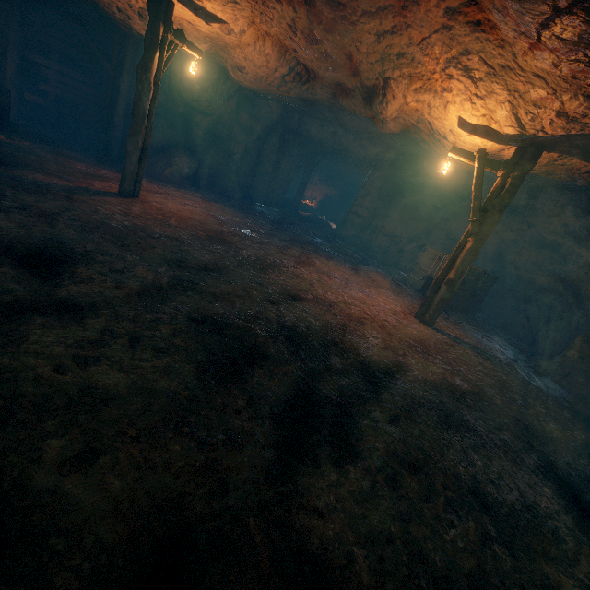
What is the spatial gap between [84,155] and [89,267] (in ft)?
29.5

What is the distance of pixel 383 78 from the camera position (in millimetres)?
7320

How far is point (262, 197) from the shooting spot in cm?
1780

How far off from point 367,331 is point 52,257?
5337 mm

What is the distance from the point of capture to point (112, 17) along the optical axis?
960cm

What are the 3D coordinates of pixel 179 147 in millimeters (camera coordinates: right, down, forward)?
(-5442, -6959, 13875)

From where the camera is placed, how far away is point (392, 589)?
6.57ft

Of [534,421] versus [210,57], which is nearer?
[534,421]

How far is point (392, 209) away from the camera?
15758 millimetres

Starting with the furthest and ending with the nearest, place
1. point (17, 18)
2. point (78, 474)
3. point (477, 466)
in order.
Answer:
point (17, 18) → point (477, 466) → point (78, 474)

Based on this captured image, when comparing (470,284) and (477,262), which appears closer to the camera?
(470,284)

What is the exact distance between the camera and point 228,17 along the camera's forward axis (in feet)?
25.2

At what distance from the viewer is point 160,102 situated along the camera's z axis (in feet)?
43.0

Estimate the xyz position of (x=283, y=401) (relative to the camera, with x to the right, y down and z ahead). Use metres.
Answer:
(-0.13, 1.18, 3.26)

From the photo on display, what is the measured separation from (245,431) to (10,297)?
2787 mm

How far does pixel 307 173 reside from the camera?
20.9 m

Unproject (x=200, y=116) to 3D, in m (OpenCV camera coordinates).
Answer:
(-4.31, -8.14, 13.47)

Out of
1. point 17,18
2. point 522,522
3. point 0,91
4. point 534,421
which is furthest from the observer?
point 17,18

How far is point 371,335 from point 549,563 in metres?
3.74

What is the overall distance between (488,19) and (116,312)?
22.2 ft

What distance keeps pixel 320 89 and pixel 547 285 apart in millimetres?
10583

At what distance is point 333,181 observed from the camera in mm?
25188
